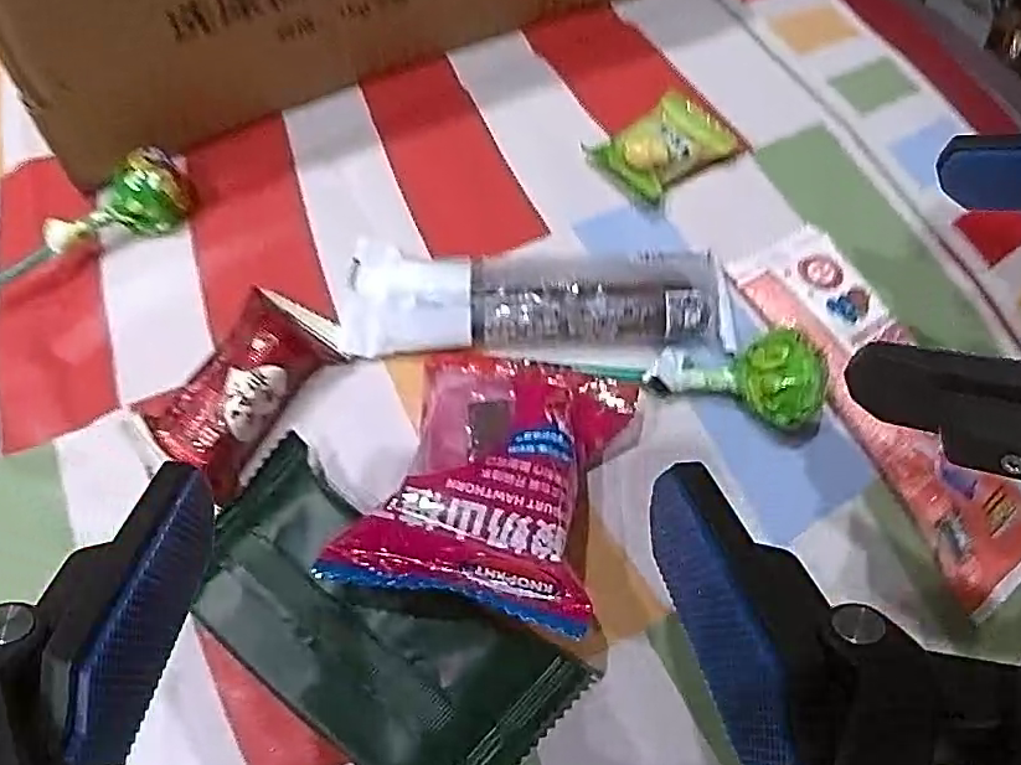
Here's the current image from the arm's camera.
To swap the places of the pink hawthorn packet at pixel (491, 501) and the green lollipop, which way in the image must the green lollipop move, left or right?

left

If the green lollipop and the dark green packet at pixel (392, 673) swapped places, on which side of the dark green packet at pixel (392, 673) would the green lollipop then be in the image, left or right?

left

If a card slides sideways across the lens and the small red packet at pixel (241, 396) is still visible after the pink hawthorn packet at pixel (491, 501) is hidden, which side did the card come from, right or left?

right

Would nudging the camera leftward bring the small red packet at pixel (241, 396) closer to the middle of the view?

yes

